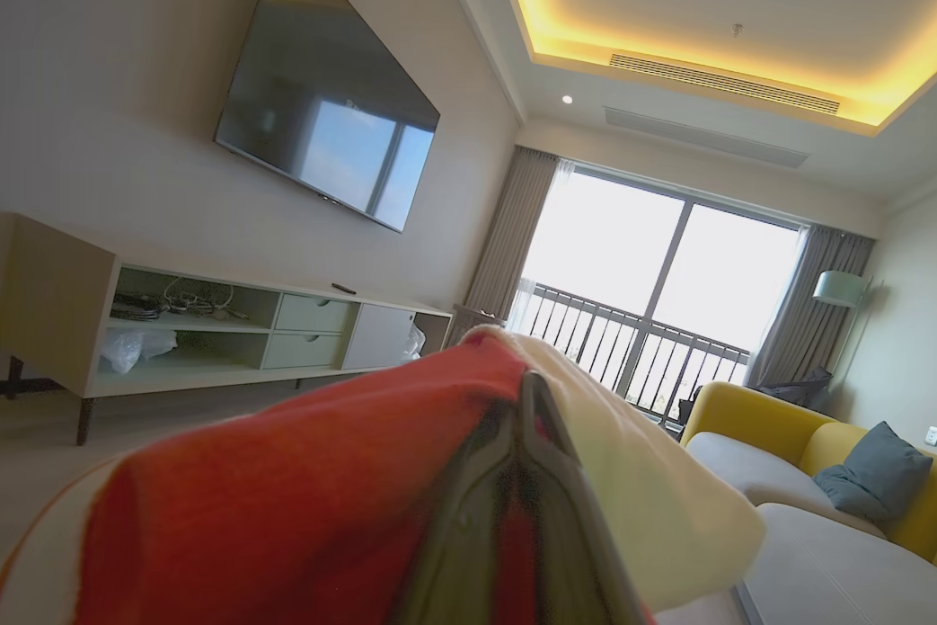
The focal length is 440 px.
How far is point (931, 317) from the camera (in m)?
2.218
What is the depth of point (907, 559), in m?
1.199
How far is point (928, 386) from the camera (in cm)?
206.7
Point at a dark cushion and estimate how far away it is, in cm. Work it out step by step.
Position in the image: (871, 485)
Edge pixels: (841, 510), (914, 449)
Span in the image = sqrt((914 - 841)**2 + (510 - 449)**2) = 95 px
Actual span ~ 33.2 cm
Distance = focal length * actual span / span in the image = 440 * 33.2 / 95 = 153.8 cm
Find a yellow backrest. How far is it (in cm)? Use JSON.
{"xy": [915, 532], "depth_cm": 134.6}
